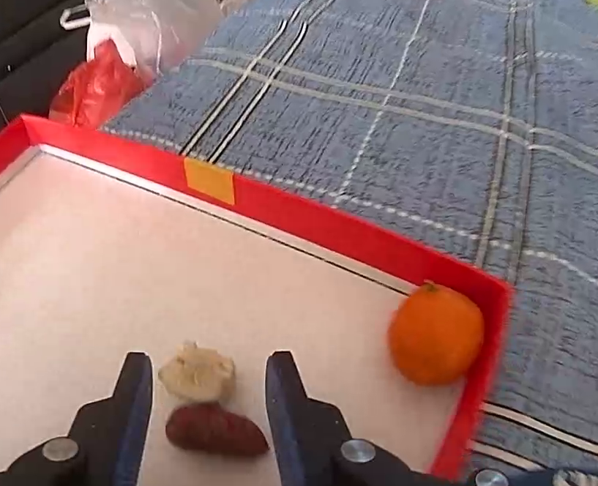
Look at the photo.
(1) Quick sanity check: the brown date at (217, 430) more than 20 centimetres out from the camera?
Solution: No
(2) What depth does the camera see point (452, 368) at? Round it.
Solution: 13 centimetres
(3) What distance is there between the blue plaid tabletop at (539, 152) and the pale chunk at (197, 373)? Round it.
Solution: 20 centimetres
(4) Is it the case that the blue plaid tabletop at (539, 152) is closer to the camera than the pale chunk at (197, 373)?
Solution: No
(5) Where along the depth axis is point (222, 327), counting from the camera? Round it.
Solution: 16 centimetres
(6) In this photo, does point (499, 426) lie less than 20 centimetres from the point the shot was taken from?
Solution: Yes
(7) Estimate the camera's range to point (324, 126). Round it.
Solution: 23 centimetres
